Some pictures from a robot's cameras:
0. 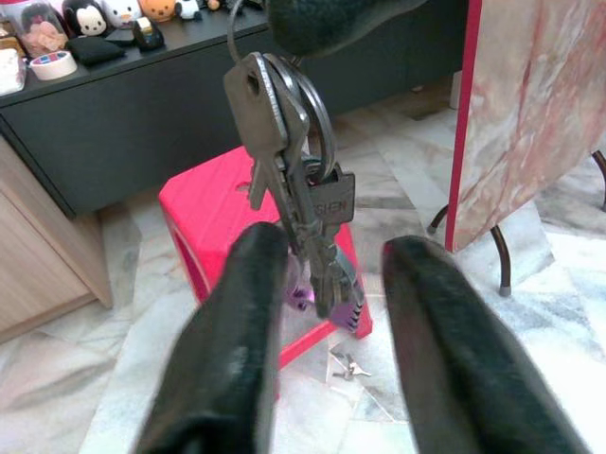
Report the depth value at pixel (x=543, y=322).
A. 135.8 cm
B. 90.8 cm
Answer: B
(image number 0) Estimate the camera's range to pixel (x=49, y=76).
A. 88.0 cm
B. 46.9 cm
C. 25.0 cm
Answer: A
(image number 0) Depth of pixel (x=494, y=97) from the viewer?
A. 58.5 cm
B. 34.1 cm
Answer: A
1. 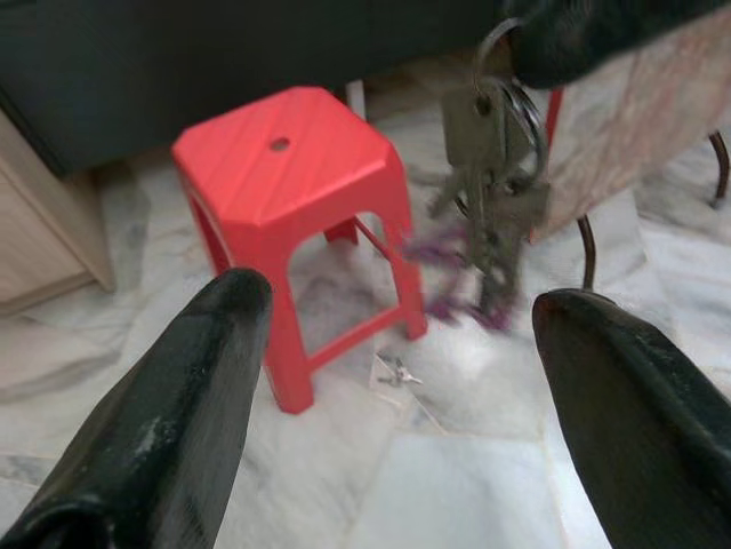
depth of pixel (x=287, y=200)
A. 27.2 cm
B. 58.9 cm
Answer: B
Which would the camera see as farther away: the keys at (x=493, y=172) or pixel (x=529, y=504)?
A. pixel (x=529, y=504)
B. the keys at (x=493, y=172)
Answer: A
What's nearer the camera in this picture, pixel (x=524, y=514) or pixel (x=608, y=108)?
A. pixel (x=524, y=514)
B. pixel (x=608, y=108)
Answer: B
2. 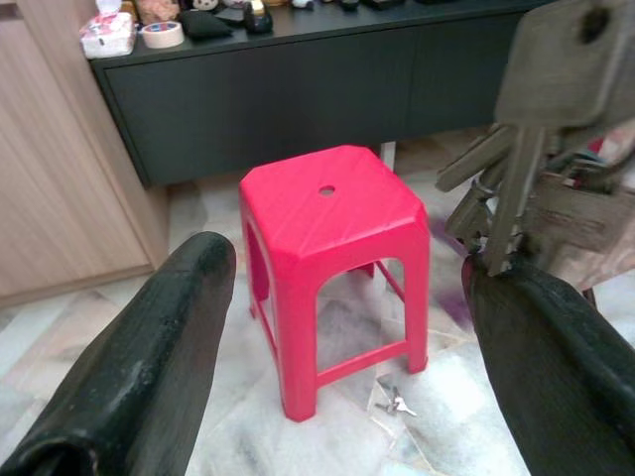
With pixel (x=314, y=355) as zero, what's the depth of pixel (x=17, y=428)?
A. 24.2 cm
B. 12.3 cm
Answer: B
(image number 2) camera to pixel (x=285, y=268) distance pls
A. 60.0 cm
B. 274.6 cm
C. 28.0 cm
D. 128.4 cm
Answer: A
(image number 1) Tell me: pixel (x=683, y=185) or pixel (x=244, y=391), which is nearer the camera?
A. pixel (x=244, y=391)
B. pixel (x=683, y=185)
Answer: A
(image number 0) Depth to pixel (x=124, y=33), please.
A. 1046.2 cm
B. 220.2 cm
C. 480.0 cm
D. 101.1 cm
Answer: D
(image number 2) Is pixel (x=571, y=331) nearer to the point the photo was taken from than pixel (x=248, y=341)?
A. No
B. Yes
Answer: B
